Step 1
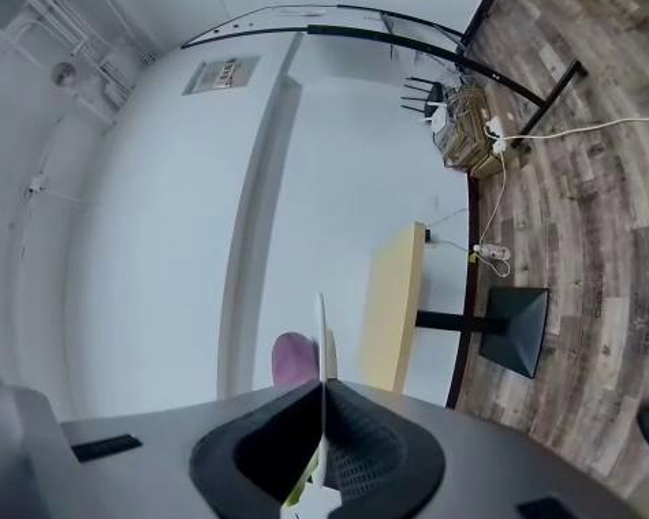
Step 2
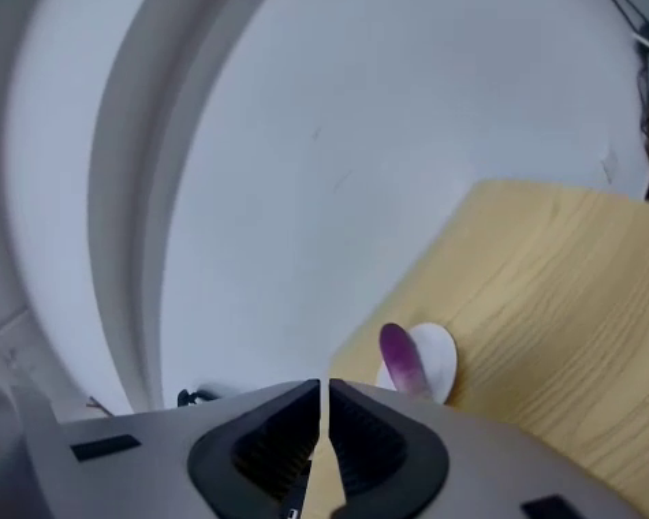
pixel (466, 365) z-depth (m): 0.198
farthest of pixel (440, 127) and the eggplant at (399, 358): pixel (440, 127)
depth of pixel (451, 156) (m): 0.372
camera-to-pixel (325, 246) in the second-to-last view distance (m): 1.163
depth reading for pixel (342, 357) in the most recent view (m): 0.535
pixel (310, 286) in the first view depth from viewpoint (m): 1.135
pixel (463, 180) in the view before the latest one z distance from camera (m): 1.227
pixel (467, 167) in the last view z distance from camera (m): 0.374
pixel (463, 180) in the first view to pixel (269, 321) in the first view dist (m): 1.549
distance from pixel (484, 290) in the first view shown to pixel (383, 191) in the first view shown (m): 0.855
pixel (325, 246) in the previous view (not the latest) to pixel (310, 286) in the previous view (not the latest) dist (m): 0.238
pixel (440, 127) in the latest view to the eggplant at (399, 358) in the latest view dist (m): 0.440
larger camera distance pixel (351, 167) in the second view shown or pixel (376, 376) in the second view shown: pixel (351, 167) in the second view shown
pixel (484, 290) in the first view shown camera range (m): 1.050
